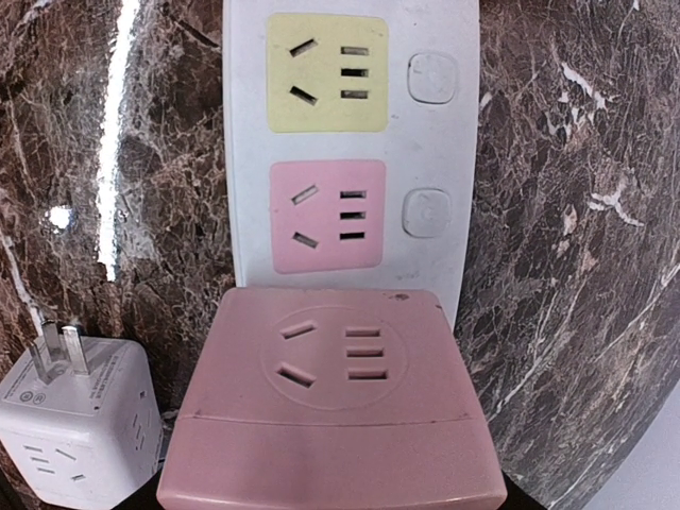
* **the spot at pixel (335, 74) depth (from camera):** 9.0 cm
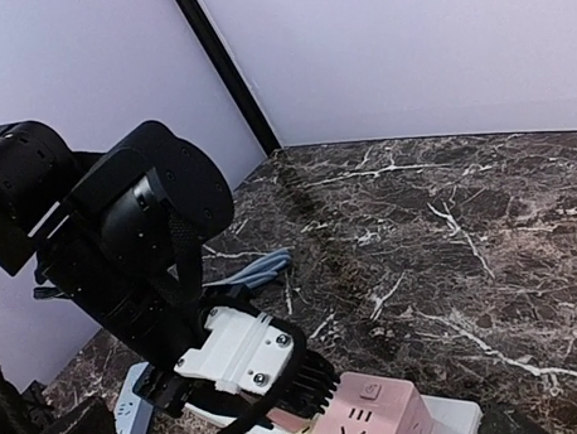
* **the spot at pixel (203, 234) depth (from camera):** 20.8 cm
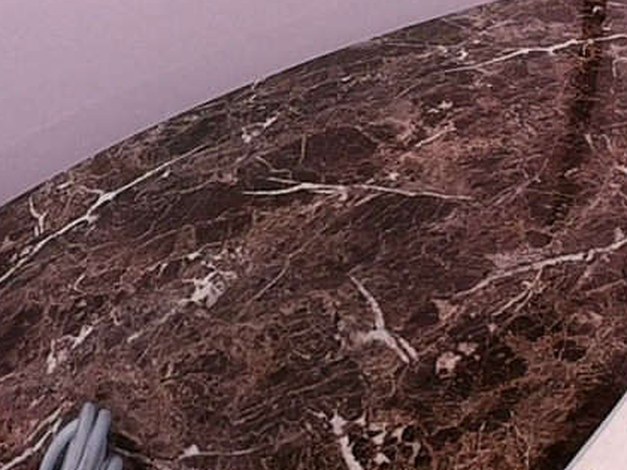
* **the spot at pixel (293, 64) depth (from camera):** 56.3 cm
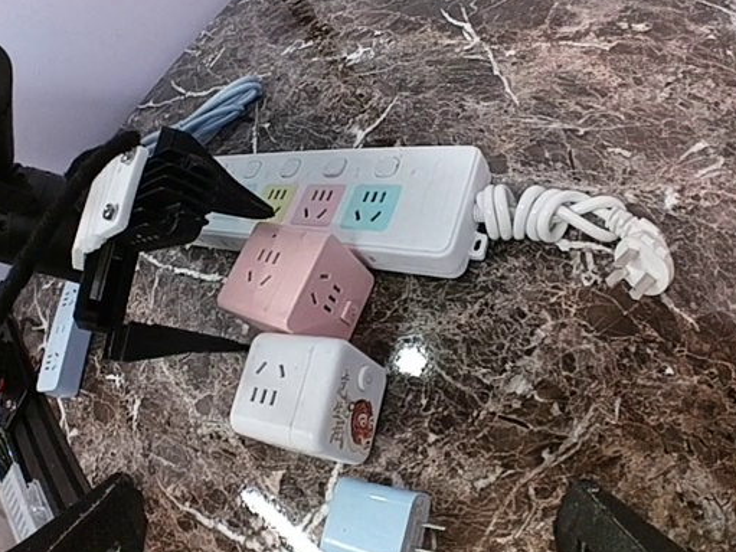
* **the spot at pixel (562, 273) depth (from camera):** 25.7 cm
